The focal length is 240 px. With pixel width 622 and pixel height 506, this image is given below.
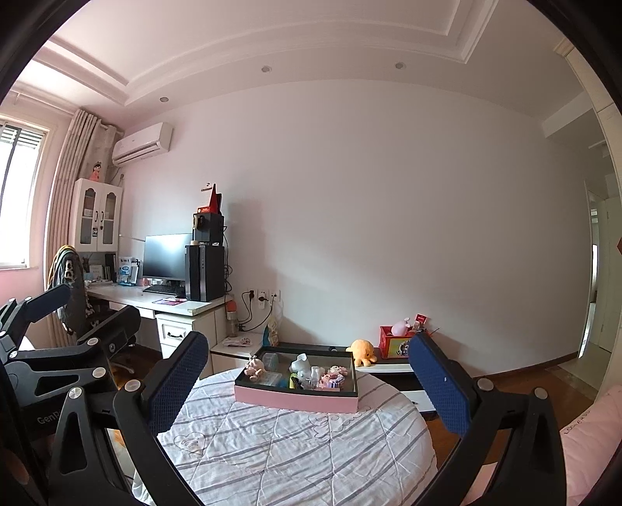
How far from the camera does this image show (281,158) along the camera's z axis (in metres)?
1.65

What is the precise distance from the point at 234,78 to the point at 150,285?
1.96 meters

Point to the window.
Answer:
[18,195]

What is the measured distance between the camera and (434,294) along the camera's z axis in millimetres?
1517

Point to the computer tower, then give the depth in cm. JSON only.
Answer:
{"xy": [205, 272], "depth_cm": 140.3}

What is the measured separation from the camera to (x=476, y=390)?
0.07 m

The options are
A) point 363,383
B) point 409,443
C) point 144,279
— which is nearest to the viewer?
point 409,443

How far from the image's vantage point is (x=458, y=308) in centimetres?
148.8

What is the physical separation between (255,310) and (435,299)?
1.30 metres

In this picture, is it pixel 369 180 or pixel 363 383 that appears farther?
pixel 369 180

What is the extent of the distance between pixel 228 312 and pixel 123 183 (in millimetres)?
1912

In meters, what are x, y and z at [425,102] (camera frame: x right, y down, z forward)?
(0.996, -1.364, 1.468)

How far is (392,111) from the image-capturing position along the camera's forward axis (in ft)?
4.99

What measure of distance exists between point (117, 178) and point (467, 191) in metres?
3.41

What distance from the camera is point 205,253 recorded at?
4.556ft

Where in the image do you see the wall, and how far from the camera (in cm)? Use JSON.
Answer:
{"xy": [388, 214], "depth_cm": 155.6}

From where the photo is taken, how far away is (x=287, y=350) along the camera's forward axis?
0.69 metres

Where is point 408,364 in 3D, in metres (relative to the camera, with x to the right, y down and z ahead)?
(0.611, 0.583, 1.263)

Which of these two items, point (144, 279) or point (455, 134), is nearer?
point (455, 134)

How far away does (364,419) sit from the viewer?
1.355 feet
